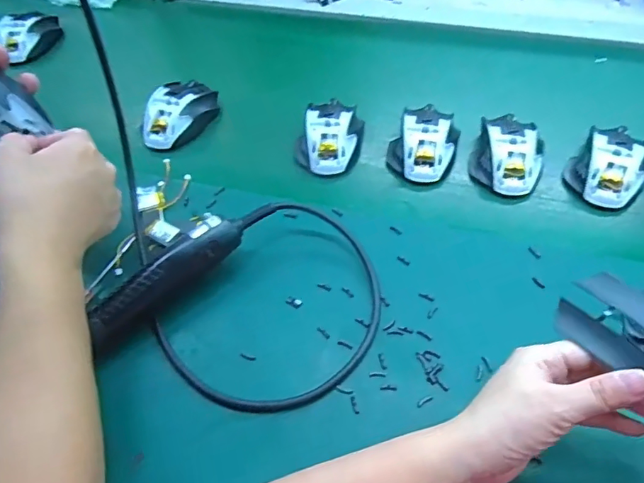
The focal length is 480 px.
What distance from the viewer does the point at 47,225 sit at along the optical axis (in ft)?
1.154

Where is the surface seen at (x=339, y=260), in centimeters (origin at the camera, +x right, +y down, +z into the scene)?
(1.7, 1.8, 44.8)

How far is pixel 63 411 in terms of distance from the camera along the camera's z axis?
317 millimetres

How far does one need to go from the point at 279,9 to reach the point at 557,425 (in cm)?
72.3

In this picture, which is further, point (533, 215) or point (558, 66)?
point (558, 66)

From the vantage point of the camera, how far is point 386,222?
0.477m

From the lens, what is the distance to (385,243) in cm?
46.0

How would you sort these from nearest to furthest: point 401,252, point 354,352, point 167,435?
1. point 167,435
2. point 354,352
3. point 401,252

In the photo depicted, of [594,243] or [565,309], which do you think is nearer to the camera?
[565,309]

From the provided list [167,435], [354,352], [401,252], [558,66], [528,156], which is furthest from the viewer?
[558,66]

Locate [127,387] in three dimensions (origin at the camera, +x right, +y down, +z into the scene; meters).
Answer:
(-0.150, 0.113, 0.369)

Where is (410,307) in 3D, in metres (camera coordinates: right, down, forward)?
(0.078, 0.058, 0.421)

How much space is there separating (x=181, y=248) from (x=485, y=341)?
270mm

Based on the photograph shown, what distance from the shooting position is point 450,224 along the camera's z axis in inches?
18.75

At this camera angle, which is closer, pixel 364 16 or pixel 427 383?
pixel 427 383

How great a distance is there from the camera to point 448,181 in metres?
0.525

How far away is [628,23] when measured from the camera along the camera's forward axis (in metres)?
0.702

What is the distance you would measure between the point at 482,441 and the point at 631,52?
673 mm

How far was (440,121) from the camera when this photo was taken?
53.2 centimetres

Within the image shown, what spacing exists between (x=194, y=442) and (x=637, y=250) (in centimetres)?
43.1

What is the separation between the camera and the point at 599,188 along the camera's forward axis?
48.7cm

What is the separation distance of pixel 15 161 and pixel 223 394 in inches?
9.50

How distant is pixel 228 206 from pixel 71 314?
0.642ft
